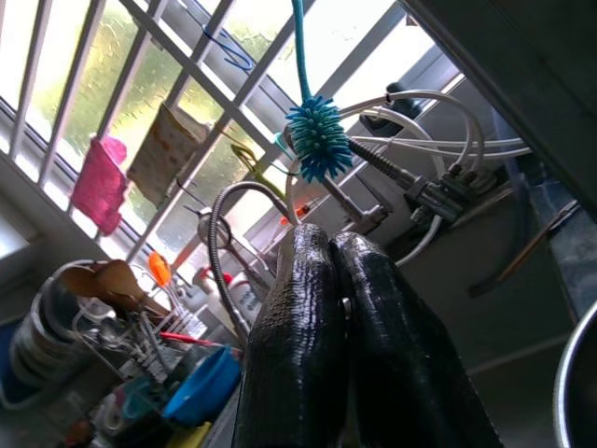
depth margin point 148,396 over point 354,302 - 70 cm
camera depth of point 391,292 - 6 cm
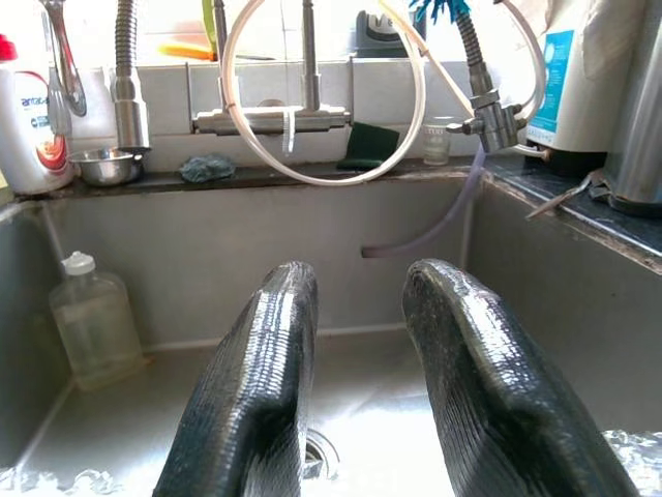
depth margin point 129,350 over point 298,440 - 45 cm
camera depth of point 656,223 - 32 cm
